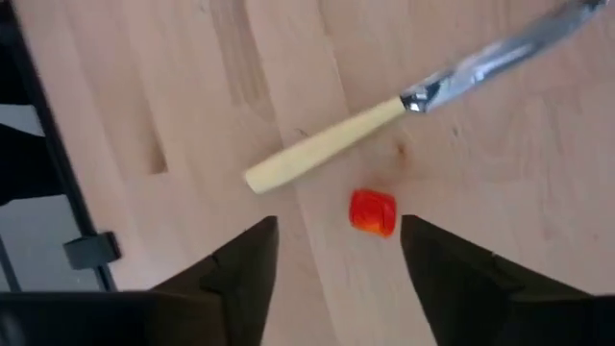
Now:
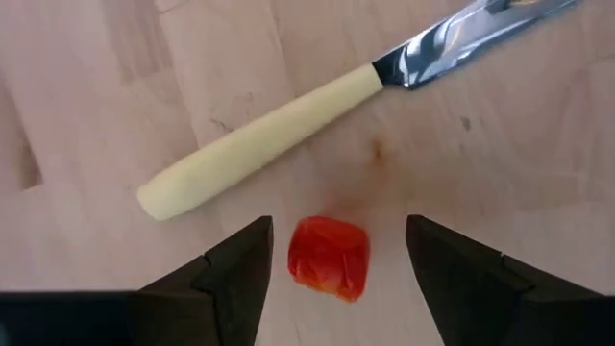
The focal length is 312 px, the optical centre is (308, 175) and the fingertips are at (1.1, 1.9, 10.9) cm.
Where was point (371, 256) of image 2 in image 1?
[397, 214]
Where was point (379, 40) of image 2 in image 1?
[403, 80]
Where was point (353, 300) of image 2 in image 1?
[387, 235]
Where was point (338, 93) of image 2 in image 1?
[379, 114]
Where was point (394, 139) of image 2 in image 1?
[412, 142]
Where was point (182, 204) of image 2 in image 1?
[275, 182]
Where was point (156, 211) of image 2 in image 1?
[257, 188]
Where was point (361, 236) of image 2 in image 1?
[393, 199]
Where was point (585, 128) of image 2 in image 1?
[522, 134]
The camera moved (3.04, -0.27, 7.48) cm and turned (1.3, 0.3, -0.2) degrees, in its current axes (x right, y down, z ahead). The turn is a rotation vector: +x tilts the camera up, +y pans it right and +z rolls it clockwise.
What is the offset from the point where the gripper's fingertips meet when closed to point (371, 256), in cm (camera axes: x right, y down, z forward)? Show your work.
Same point in image 1: (397, 214)
Lens distortion: small
Without the rotation = (397, 214) rotated by (-1.3, -0.3, 0.2) degrees = (395, 221)
Parallax in y = 221 - 256 = -35 px
Pixels from centre = 221 - 175 = 46 px
Depth = (focal length * move down - pixels from centre * move ahead) / parallax = (312 * (-0.27) - 46 * 7.48) / (-35) = (-84.24 - 344.08) / (-35) = -428.32 / (-35) = 12.2 cm
Right of the camera = (x - centre x) * depth / focal length = (371 - 308) * 12.2 / 312 = 2.5 cm
Down from the camera = (y - centre y) * depth / focal length = (256 - 175) * 12.2 / 312 = 3.2 cm
From the fingertips = (right, down, depth) - fingertips = (2.5, 3.2, 12.2) - (1.1, 1.9, 10.9) = (1.4, 1.3, 1.3) cm
Would closing now pinch that exact spot? maybe
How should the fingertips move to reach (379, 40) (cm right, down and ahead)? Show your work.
Same point in image 1: (403, 80)
Lens distortion: small
Without the rotation = (403, 80) rotated by (-1.3, -0.3, 0.2) degrees = (401, 88)
Parallax in y = 88 - 40 = 48 px
Pixels from centre = 88 - 175 = -87 px
Depth = (focal length * move down - pixels from centre * move ahead) / parallax = (312 * (-0.27) - (-87) * 7.48) / 48 = (-84.24 - (-650.76)) / 48 = 566.52 / 48 = 11.8 cm
Right of the camera = (x - centre x) * depth / focal length = (379 - 308) * 11.8 / 312 = 2.7 cm
Down from the camera = (y - centre y) * depth / focal length = (40 - 175) * 11.8 / 312 = -5.1 cm
From the fingertips = (right, down, depth) - fingertips = (2.7, -5.1, 11.8) - (1.1, 1.9, 10.9) = (1.6, -7.0, 0.9) cm
Would closing now pinch that exact spot? no
